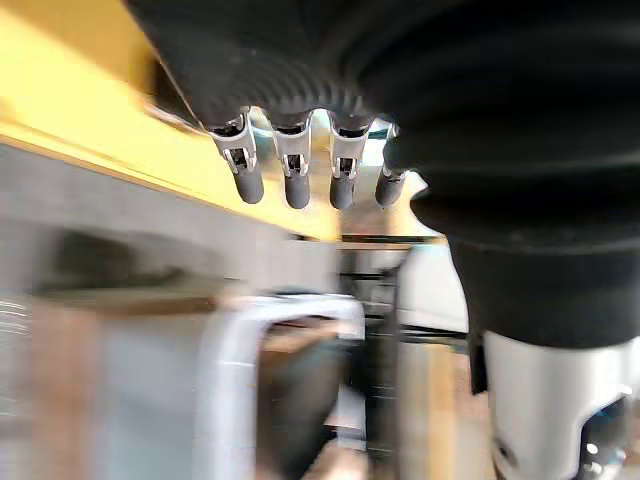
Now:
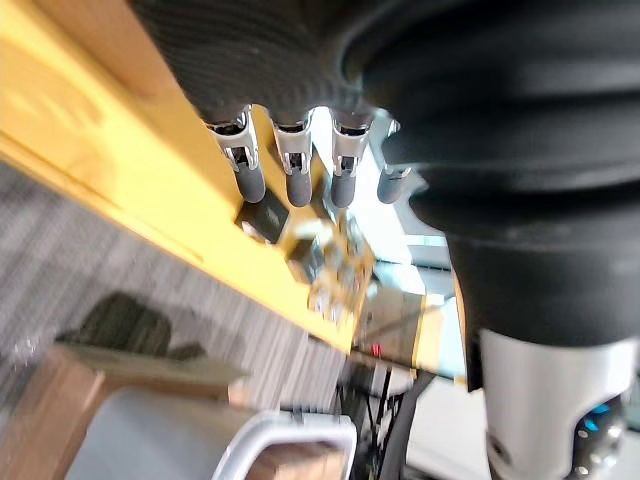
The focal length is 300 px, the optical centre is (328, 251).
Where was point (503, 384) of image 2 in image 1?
on the gripper
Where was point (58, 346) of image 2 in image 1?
[19, 297]
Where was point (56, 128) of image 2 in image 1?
out of view
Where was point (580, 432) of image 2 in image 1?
on the gripper
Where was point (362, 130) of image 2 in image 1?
on the gripper
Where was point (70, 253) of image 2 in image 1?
out of view
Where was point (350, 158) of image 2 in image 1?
on the gripper
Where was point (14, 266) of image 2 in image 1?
out of view
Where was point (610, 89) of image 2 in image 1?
on the gripper
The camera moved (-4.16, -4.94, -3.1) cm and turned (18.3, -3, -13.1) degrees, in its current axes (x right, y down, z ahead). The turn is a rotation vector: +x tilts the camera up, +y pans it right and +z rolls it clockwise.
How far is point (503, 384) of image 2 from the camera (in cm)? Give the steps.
Match in image 1: it moves with the camera, so can't triangulate
Depth by eye ~ 6.7 cm
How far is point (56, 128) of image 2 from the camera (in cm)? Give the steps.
Match in image 1: out of view, so can't triangulate
Depth by eye ~ 35.7 cm
